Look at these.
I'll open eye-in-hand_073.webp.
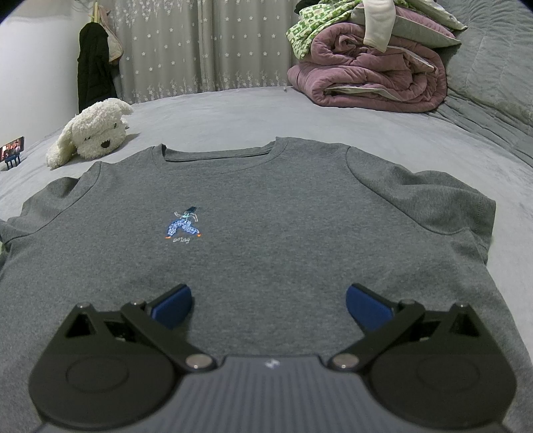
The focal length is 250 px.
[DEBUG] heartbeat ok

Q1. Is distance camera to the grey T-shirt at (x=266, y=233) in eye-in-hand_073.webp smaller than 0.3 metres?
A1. yes

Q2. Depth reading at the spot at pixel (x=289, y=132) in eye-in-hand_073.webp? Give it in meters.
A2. about 0.425 metres

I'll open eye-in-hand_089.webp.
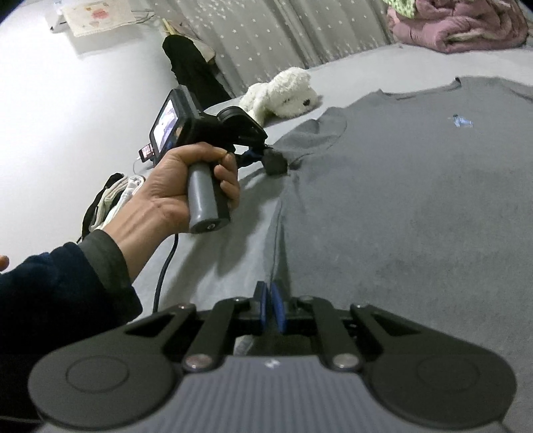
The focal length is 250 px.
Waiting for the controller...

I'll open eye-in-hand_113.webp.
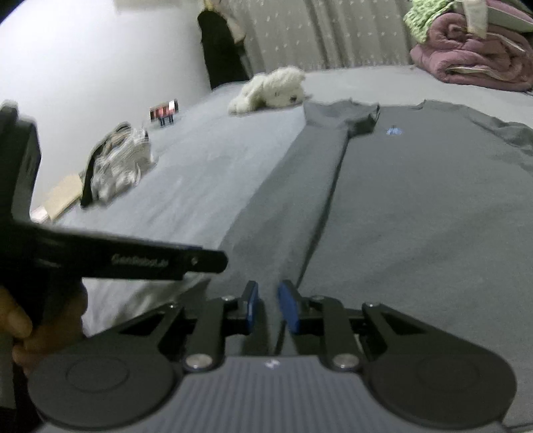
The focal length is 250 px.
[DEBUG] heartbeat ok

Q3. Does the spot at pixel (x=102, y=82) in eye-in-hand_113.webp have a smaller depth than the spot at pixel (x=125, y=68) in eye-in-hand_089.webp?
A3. yes

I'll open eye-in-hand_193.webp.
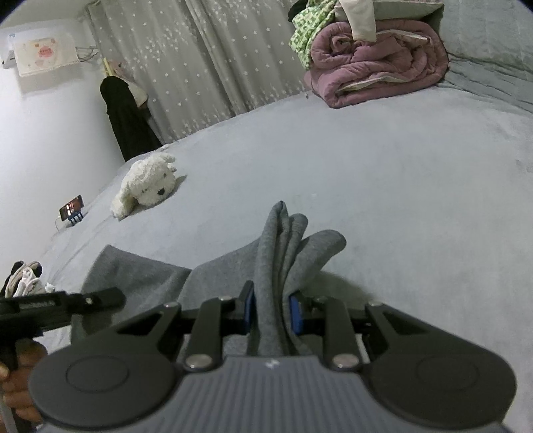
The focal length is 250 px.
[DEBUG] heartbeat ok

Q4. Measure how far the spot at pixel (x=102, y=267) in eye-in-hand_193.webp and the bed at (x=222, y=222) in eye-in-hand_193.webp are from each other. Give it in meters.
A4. about 0.206 metres

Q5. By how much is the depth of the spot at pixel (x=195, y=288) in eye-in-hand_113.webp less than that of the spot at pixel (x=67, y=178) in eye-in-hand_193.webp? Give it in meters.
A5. 1.355 metres

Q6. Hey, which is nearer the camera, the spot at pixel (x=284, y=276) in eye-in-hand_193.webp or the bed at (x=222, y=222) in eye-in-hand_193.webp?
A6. the spot at pixel (x=284, y=276) in eye-in-hand_193.webp

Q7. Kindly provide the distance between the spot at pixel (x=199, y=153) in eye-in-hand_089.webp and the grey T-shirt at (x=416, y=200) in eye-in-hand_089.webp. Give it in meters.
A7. about 0.218 metres

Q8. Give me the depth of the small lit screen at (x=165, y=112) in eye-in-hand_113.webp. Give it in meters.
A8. about 1.122 metres

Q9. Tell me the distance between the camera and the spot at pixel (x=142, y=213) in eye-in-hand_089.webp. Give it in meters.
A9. about 0.221 metres

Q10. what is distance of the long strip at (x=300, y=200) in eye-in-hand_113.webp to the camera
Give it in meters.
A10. about 0.240 metres

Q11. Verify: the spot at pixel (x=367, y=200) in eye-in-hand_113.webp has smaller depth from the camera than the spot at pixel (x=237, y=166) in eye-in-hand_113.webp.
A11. yes

